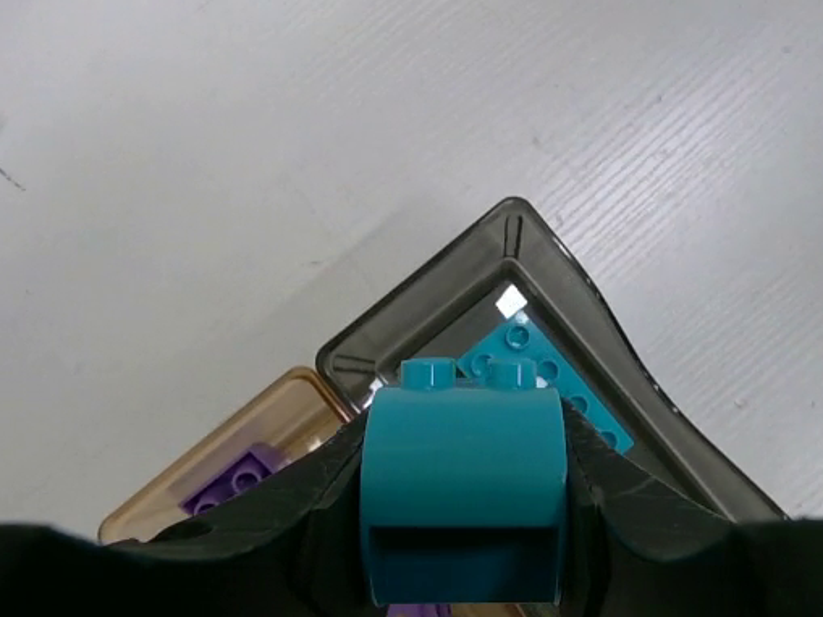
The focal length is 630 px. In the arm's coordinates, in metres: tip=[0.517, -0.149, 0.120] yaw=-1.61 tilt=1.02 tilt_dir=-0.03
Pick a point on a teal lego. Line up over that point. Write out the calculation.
Teal lego: at (464, 457)
Where the gripper would land: (471, 410)
Gap right in the picture ≈ 0.001 m
Gap up in the picture ≈ -0.009 m
Picture right, in the arm's axes = (cos(yaw), sin(yaw)) = (cos(-1.61), sin(-1.61)) = (-0.039, -0.999)
Picture up, in the arm's axes = (-sin(yaw), cos(yaw)) = (0.999, -0.039)
Move = gap right · picture right + gap up · picture up = 0.001 · (-0.039, -0.999) + (-0.009) · (0.999, -0.039) = (-0.009, -0.001) m
Target = tip + move = (0.517, -0.149) + (-0.009, -0.001) = (0.508, -0.150) m
Length of the move = √((-0.009)² + (-0.001)²) = 0.009 m
Lined up before moving (within 0.02 m)? 0.009 < 0.02, so yes
